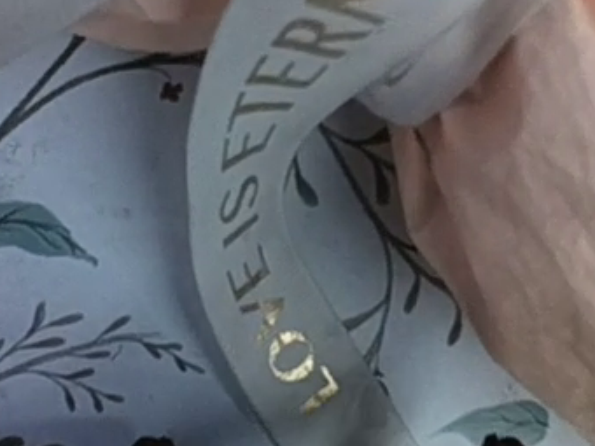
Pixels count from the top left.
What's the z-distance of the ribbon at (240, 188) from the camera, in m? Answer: ~0.092 metres
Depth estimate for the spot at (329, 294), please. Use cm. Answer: ~11.4 centimetres
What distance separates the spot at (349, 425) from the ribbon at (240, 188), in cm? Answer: ~5.4 centimetres
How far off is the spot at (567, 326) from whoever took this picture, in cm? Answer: ~7.6 centimetres
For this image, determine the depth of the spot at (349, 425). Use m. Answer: ~0.114 metres
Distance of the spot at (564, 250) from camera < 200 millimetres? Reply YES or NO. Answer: YES
